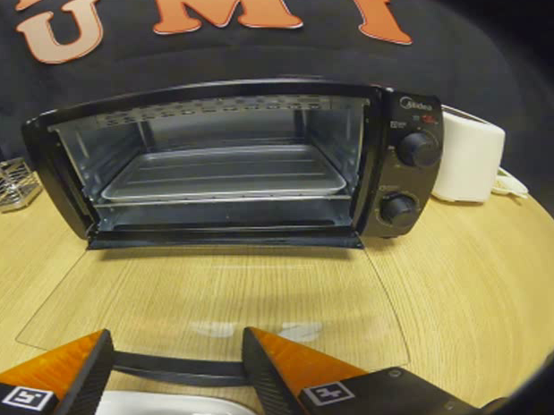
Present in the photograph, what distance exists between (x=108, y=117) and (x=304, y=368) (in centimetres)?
24.6

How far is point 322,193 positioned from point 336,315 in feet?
0.41

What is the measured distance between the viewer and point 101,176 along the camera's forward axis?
0.28 metres

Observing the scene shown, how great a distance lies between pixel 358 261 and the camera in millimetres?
298

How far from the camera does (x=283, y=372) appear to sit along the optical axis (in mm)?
99

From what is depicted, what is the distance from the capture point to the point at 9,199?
1.226 ft

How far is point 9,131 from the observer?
618 millimetres

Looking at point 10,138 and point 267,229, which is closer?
point 267,229

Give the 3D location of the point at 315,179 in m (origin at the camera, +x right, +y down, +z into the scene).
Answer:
(0.041, -0.033, 0.300)

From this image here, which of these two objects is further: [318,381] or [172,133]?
[172,133]

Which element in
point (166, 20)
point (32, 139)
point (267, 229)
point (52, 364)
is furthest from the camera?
point (166, 20)

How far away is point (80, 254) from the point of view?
0.29m

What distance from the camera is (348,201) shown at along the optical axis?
0.935 feet

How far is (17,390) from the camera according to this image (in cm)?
4.5

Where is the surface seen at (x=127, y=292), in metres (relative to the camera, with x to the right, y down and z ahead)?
(-0.142, 0.096, 0.246)

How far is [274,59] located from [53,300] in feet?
2.22

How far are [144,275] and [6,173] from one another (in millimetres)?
384

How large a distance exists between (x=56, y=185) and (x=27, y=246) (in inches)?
6.97

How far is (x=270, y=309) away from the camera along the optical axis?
0.792 ft

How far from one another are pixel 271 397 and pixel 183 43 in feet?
2.36

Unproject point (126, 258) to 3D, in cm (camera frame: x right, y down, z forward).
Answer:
(-16.4, 6.4, 28.7)

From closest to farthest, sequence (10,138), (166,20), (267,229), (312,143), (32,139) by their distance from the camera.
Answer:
(32,139)
(267,229)
(312,143)
(166,20)
(10,138)
